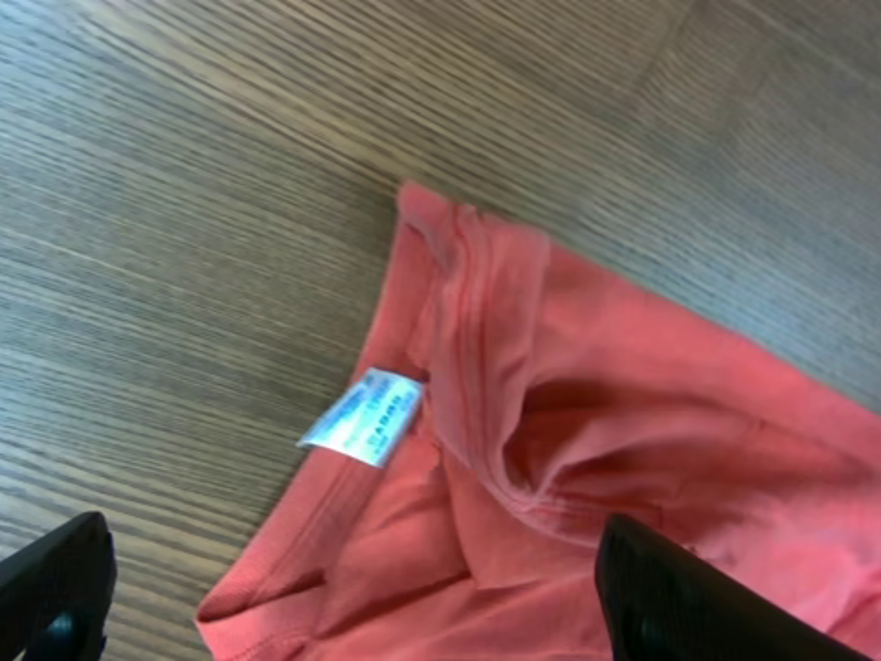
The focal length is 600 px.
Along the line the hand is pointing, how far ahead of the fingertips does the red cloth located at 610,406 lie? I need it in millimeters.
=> Roughly 104 millimeters
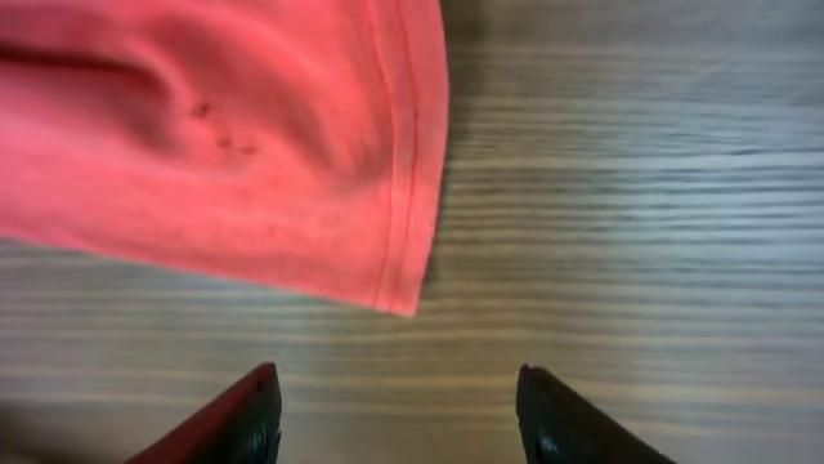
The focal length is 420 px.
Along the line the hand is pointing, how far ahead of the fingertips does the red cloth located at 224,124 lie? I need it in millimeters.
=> Roughly 43 millimeters
